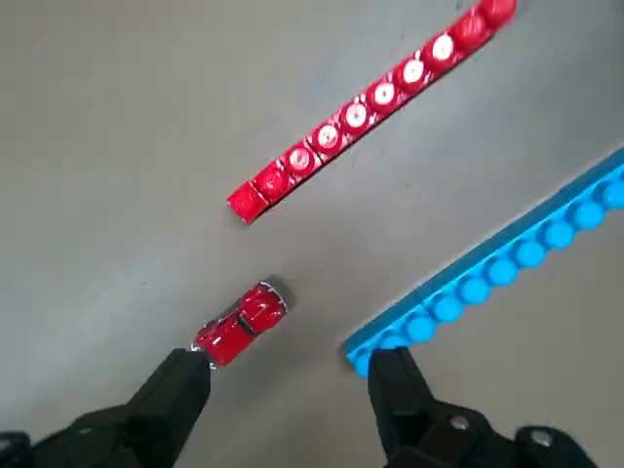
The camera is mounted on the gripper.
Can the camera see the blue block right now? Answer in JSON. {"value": true}
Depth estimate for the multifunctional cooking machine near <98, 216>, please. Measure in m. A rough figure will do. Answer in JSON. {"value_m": null}
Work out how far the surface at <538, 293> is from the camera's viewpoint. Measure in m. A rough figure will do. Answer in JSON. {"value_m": 0.41}
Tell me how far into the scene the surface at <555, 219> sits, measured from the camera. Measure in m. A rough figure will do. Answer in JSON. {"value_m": 0.36}
